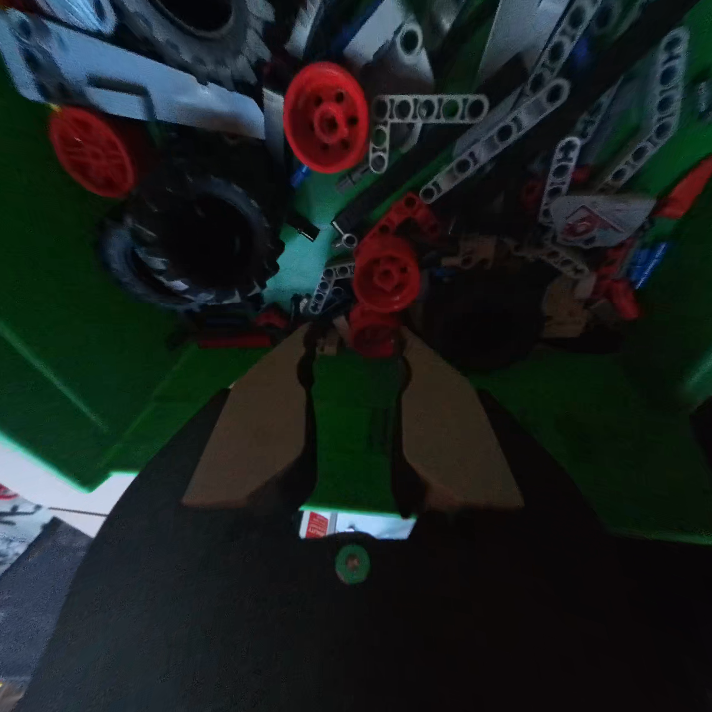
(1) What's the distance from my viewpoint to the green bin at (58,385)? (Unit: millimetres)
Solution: 131 mm.
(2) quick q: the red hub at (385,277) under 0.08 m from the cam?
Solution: No.
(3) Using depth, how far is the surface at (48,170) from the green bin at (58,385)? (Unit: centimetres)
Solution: 8.9 cm.
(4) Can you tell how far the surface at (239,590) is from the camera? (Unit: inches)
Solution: 1.8 in.
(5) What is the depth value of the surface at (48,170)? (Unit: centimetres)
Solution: 12.2 cm.
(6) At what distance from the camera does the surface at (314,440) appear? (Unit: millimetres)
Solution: 80 mm.
